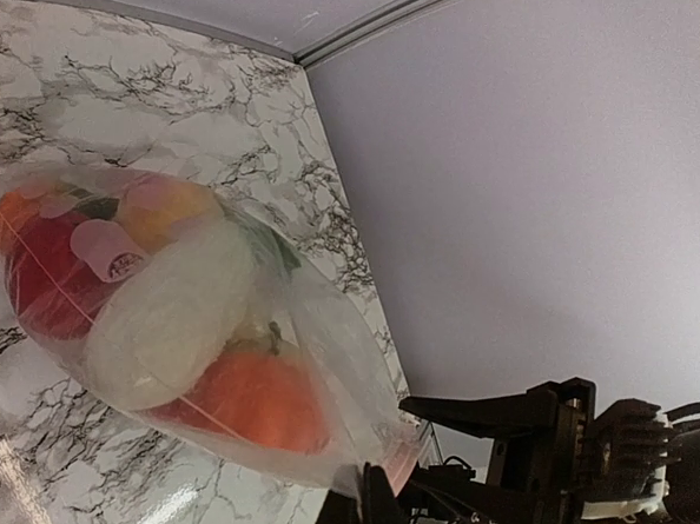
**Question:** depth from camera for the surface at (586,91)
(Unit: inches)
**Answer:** 20.4

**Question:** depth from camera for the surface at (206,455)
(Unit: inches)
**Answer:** 13.1

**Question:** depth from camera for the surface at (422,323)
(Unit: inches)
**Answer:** 28.6

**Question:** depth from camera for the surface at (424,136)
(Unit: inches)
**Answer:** 25.9

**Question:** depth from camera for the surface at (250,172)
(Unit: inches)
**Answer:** 19.6

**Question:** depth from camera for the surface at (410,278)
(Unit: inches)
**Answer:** 28.4

